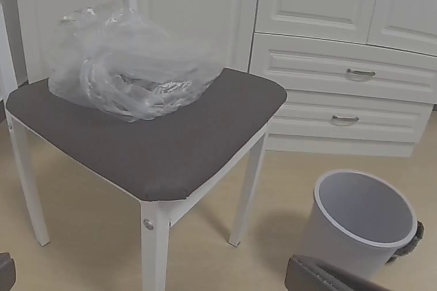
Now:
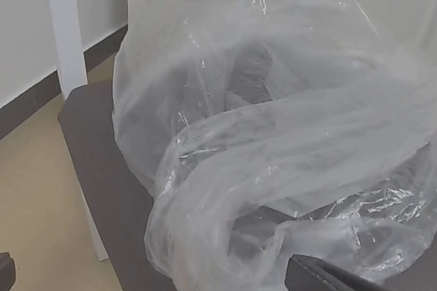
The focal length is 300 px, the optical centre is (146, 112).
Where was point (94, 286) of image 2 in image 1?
[44, 262]
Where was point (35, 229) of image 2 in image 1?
out of view
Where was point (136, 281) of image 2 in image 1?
[60, 133]
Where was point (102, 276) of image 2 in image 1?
[48, 255]
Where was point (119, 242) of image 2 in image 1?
[50, 125]
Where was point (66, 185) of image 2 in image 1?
[2, 204]
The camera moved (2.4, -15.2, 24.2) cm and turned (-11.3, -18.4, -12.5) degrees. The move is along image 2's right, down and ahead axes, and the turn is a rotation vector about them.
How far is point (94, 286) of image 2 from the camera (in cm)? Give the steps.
Match in image 1: (44, 262)
Lens distortion: too large to triangulate
Depth ≈ 53.2 cm
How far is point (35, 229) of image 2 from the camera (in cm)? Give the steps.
Match in image 1: out of view, so can't triangulate
Depth ≈ 62.5 cm
